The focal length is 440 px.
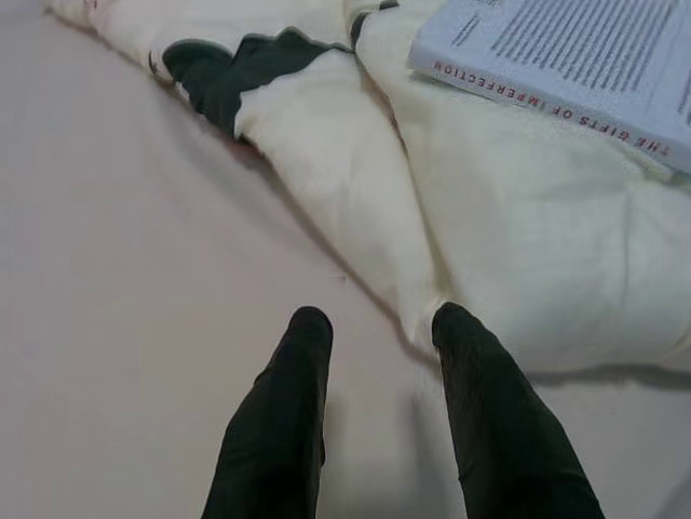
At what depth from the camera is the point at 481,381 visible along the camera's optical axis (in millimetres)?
76

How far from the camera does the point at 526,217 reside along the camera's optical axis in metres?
0.153

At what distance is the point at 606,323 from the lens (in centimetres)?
14.7

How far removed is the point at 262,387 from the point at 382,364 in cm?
12.6

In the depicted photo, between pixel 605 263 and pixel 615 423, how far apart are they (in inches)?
2.65

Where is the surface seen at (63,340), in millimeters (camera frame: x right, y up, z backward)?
(-148, -43, -228)

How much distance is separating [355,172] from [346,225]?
27 mm

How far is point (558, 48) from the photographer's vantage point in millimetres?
188

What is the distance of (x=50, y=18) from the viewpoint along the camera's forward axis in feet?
1.882

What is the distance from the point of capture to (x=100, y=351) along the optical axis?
8.67 inches

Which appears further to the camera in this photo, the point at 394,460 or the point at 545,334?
the point at 394,460

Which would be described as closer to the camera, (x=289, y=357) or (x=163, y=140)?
(x=289, y=357)

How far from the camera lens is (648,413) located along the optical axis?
16.8 centimetres

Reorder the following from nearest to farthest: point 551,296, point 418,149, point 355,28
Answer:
point 551,296, point 418,149, point 355,28

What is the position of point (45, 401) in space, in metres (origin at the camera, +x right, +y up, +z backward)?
(-0.142, -0.068, -0.206)

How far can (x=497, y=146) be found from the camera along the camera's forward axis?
17.0cm

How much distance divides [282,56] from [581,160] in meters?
0.212

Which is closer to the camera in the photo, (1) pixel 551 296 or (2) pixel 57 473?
(1) pixel 551 296

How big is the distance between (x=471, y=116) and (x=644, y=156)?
6.9 cm

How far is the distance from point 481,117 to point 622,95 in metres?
0.056

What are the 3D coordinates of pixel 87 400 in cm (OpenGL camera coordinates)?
(-12.1, -6.6, -20.4)

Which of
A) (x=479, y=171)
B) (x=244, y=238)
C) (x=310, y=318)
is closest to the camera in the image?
(x=310, y=318)

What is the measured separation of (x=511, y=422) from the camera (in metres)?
0.068
